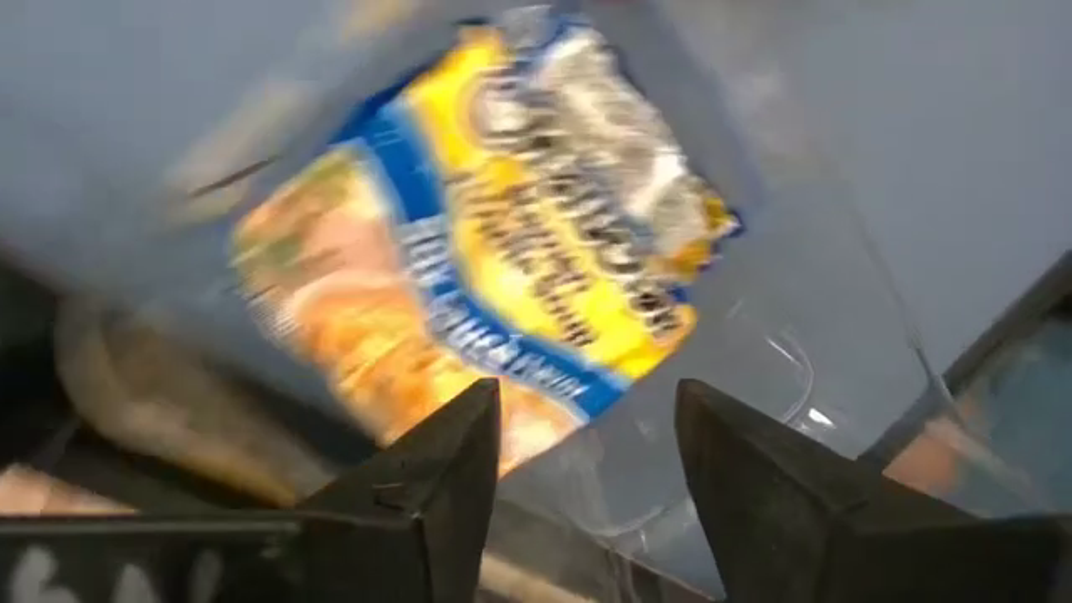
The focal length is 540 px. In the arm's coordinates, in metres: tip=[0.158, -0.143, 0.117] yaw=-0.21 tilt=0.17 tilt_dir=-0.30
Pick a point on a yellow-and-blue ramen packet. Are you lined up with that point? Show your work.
Yellow-and-blue ramen packet: pixel (486, 267)
Going straight down, the gripper lands at: (542, 304)
Offset right in the picture ≈ -0.017 m
Offset up in the picture ≈ 0.012 m
Picture right, in the arm's axes = (cos(yaw), sin(yaw)) = (cos(-0.21), sin(-0.21)) = (0.978, -0.208)
Picture up, in the arm's axes = (-sin(yaw), cos(yaw)) = (0.208, 0.978)
Move = offset right × picture right + offset up × picture up = -0.017 × (0.978, -0.208) + 0.012 × (0.208, 0.978) = (-0.014, 0.015) m
New position = tip + move = (0.158, -0.143) + (-0.014, 0.015) = (0.144, -0.128) m
Length of the move = √((-0.014)² + 0.015²) = 0.021 m
Lined up (within 0.02 m)? 0.021 ≥ 0.02, so no
